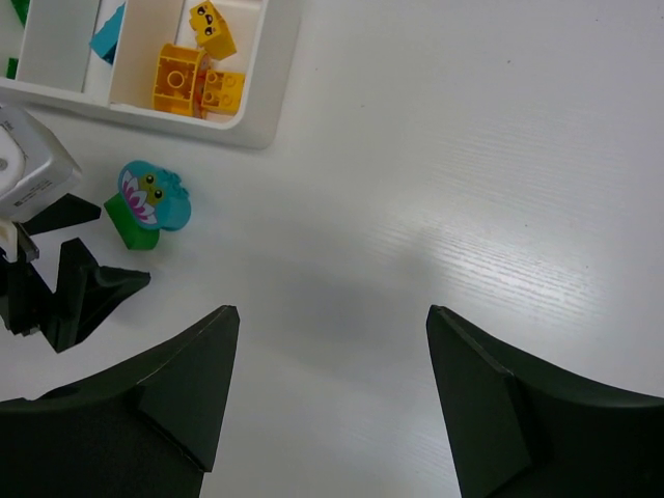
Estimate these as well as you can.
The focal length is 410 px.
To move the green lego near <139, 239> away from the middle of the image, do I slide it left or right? Left
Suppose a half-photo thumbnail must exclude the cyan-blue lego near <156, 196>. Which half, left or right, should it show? Right
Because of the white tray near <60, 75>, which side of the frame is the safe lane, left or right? Right
